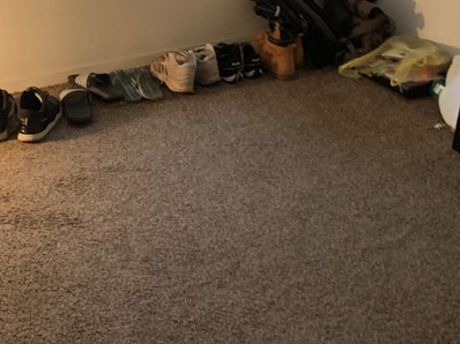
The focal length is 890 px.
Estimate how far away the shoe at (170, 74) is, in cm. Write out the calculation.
Opposite edges: (150, 70), (196, 70)
Real size parallel to the image plane ~ 18.5 cm
Size in the image = 196 - 150 = 46 px
Distance = focal length * real size / size in the image = 890 * 18.5 / 46 = 357.9 cm
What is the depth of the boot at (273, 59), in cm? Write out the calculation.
Opposite edges: (261, 33), (293, 77)
Real size parallel to the image plane ~ 23.0 cm
Size in the image = sqrt((293 - 261)**2 + (77 - 33)**2) = 54 px
Distance = focal length * real size / size in the image = 890 * 23.0 / 54 = 379.1 cm
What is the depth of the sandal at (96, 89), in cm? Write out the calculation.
Opposite edges: (67, 78), (123, 99)
Real size parallel to the image plane ~ 23.4 cm
Size in the image = sqrt((123 - 67)**2 + (99 - 78)**2) = 60 px
Distance = focal length * real size / size in the image = 890 * 23.4 / 60 = 347.1 cm
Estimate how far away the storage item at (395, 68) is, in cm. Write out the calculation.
Opposite edges: (338, 72), (453, 54)
Real size parallel to the image plane ~ 46.4 cm
Size in the image = sqrt((453 - 338)**2 + (72 - 54)**2) = 116 px
Distance = focal length * real size / size in the image = 890 * 46.4 / 116 = 356.0 cm
